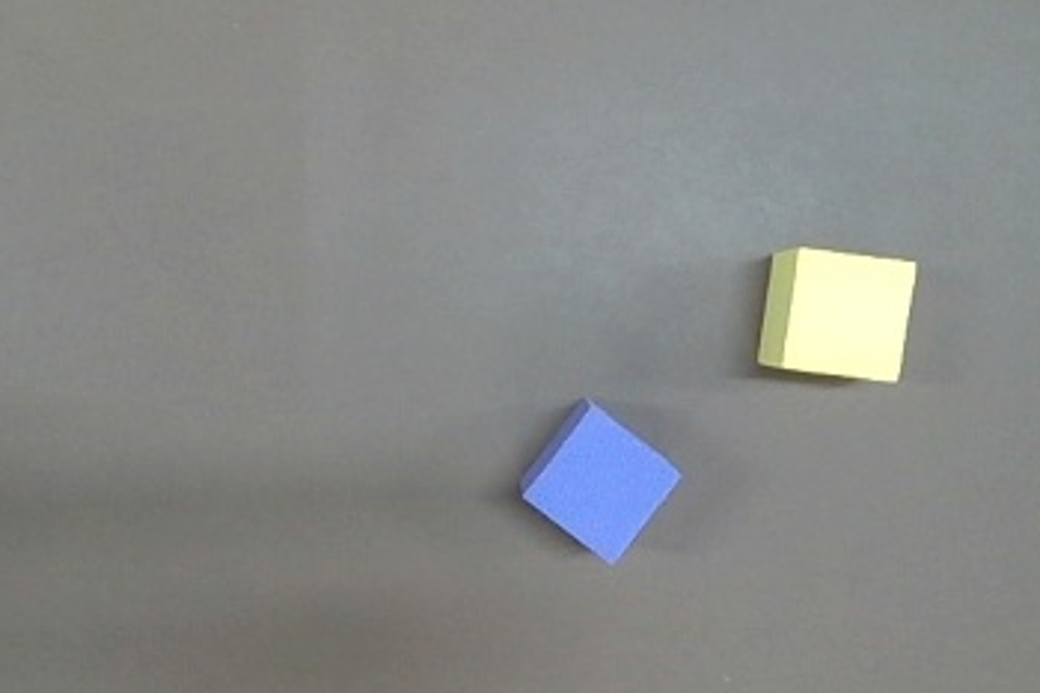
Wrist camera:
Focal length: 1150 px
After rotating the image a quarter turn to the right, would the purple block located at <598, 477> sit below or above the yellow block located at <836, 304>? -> above
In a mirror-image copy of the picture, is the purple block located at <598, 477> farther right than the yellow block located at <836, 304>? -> yes
